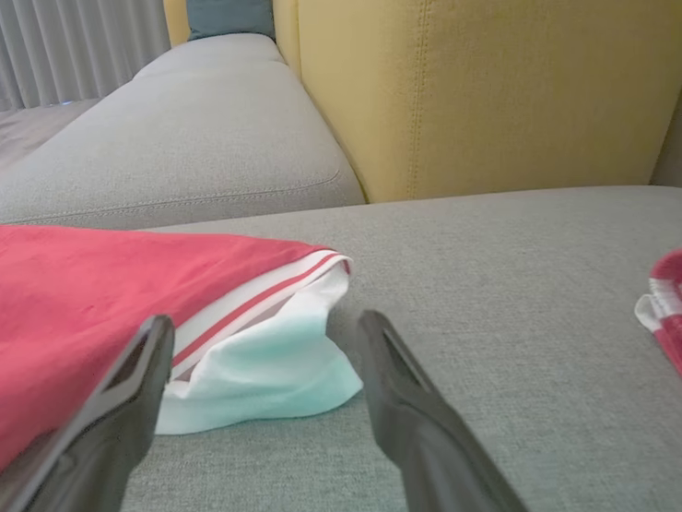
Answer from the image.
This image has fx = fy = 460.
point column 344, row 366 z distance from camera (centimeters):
19.9
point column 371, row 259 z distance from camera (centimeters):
30.7
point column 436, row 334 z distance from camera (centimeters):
23.7
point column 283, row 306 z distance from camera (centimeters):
19.4
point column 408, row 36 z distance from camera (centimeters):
48.8
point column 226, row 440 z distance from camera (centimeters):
17.6
